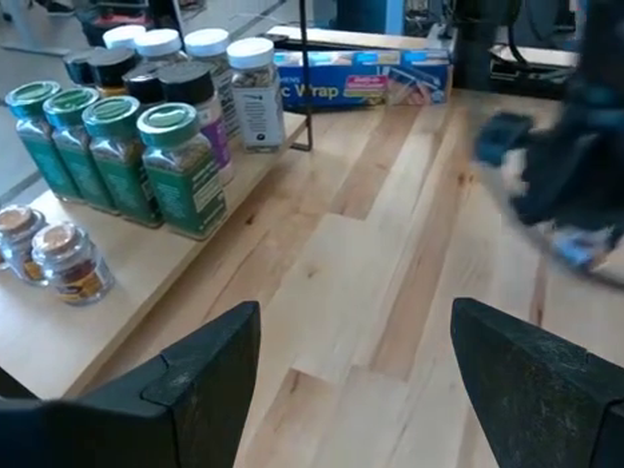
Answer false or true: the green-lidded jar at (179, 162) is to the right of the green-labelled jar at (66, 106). true
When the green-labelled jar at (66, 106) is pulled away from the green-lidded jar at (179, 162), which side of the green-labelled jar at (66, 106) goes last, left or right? right
